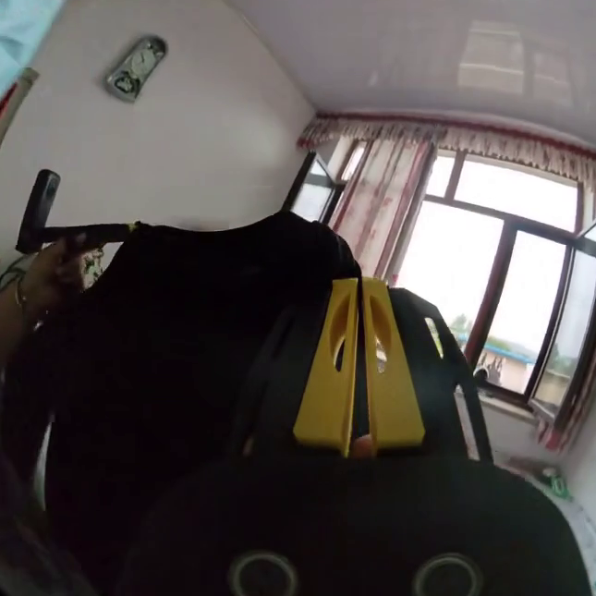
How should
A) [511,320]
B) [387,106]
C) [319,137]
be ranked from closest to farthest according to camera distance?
1. [511,320]
2. [387,106]
3. [319,137]

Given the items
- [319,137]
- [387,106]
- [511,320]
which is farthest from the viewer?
[319,137]

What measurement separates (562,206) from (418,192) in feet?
5.139

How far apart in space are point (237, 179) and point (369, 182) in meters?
1.439

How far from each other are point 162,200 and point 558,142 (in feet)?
12.291

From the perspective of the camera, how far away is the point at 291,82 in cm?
241.8

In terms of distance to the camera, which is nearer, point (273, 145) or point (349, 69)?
point (349, 69)

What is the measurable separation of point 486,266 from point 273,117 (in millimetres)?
2792

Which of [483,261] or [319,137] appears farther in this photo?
[319,137]

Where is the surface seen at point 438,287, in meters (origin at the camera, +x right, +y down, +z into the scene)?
(1.389, -0.092, 2.317)

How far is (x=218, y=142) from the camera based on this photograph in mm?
2214

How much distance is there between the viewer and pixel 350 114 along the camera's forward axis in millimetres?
2673

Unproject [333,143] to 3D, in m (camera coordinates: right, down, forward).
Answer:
(0.370, -1.893, 2.825)

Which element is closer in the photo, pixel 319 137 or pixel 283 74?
pixel 283 74

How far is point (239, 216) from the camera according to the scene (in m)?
2.753

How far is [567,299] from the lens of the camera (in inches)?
58.99

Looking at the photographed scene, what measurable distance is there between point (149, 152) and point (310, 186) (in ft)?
5.777

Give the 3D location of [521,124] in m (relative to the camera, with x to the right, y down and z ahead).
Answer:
(2.044, -1.666, 1.475)

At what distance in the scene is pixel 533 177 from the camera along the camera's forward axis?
173.2 cm

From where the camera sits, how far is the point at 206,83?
1826 millimetres

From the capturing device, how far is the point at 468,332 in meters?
2.130

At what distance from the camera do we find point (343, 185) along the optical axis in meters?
2.996

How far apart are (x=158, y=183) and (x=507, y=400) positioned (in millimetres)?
3592
